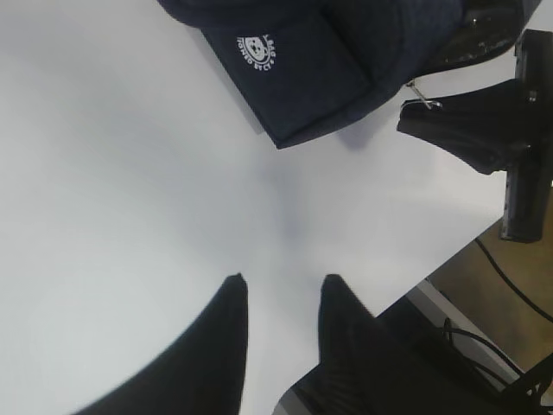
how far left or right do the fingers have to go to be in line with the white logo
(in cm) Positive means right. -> -1.7
